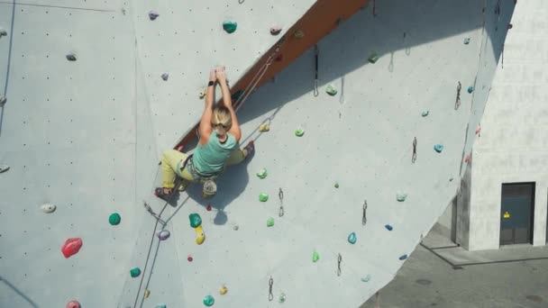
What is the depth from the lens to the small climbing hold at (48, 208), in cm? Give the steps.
Opposite edges: (40, 207), (56, 207)
Actual size parallel to the image plane ≈ 10.3 cm
Size in the image = 56 - 40 = 16 px
Focal length ≈ 480 px
Distance from the camera = focal length × actual size / size in the image = 480 × 10.3 / 16 = 309.0 cm
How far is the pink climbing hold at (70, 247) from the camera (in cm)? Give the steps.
Opposite edges: (61, 247), (81, 247)
Actual size parallel to the image plane ≈ 12.7 cm
Size in the image = 81 - 61 = 20 px
Distance from the camera = focal length × actual size / size in the image = 480 × 12.7 / 20 = 304.8 cm
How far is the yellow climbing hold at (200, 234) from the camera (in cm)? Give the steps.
Opposite edges: (199, 225), (200, 244)
Actual size parallel to the image plane ≈ 14.7 cm
Size in the image = √((200 - 199)² + (244 - 225)²) = 19 px
Distance from the camera = focal length × actual size / size in the image = 480 × 14.7 / 19 = 371.4 cm
